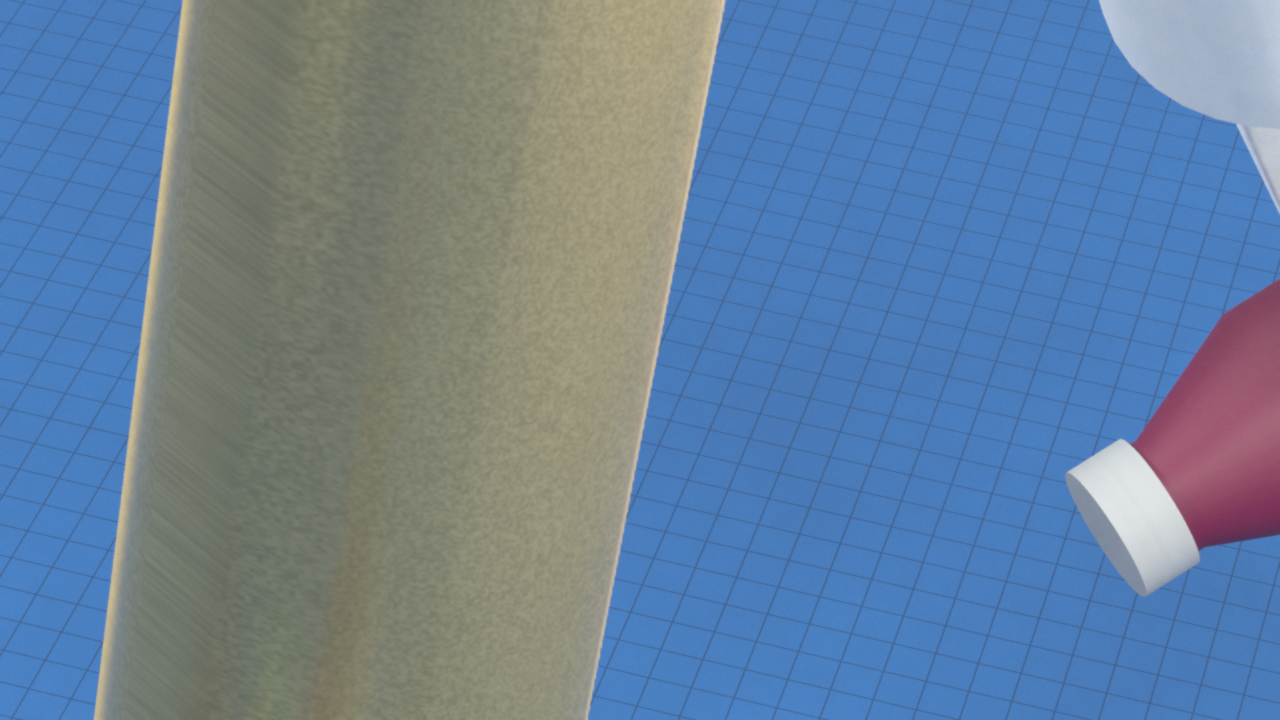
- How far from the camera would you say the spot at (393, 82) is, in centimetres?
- It's 61.6 cm away.
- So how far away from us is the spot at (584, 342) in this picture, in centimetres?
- Around 64.6 cm.
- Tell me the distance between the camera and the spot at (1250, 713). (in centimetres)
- It's roughly 128.6 cm from the lens.
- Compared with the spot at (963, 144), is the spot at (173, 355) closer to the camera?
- Yep
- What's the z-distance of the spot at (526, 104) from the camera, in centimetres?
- 61.8 cm, roughly.
